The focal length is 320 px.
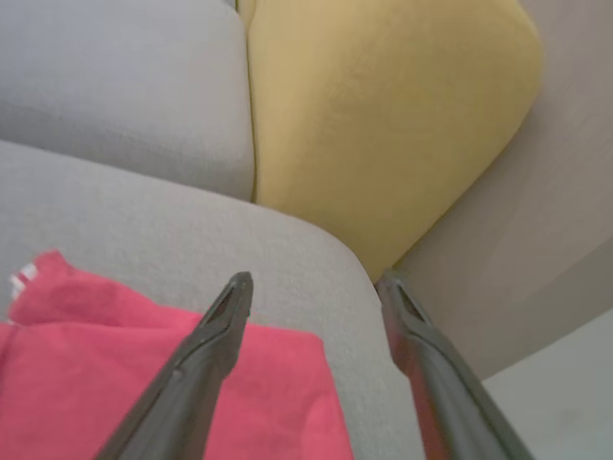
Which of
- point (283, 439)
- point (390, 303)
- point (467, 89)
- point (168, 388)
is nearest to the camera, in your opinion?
point (168, 388)

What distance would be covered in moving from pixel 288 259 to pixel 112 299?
7.52 inches

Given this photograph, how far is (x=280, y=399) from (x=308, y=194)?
0.327 m

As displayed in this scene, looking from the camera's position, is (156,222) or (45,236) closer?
(45,236)

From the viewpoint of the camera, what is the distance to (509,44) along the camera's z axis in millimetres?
401

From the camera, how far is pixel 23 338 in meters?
0.152

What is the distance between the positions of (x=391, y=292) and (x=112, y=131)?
18.44 inches

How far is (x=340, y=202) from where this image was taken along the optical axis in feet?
1.572

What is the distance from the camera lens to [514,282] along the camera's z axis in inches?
17.73

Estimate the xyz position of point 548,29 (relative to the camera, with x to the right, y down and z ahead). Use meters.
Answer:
(0.373, -0.310, 0.487)

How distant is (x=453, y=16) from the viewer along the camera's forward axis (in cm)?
37.0

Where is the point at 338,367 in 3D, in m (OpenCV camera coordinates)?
(0.028, 0.120, 0.267)

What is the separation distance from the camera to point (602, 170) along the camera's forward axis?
0.382 meters

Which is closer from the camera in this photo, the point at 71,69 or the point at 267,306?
the point at 267,306

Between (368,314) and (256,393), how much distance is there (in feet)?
0.652

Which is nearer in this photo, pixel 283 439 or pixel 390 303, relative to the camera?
pixel 390 303

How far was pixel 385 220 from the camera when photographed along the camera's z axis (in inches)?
20.14

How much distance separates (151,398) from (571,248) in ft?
1.643

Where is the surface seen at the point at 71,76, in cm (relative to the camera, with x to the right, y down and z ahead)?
(-33.7, -22.0, 46.3)

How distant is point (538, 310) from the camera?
0.450 m

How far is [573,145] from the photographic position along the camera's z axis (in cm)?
42.0

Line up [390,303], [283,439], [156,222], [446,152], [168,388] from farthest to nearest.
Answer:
[446,152] → [156,222] → [283,439] → [390,303] → [168,388]

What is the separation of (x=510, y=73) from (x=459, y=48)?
0.091 m
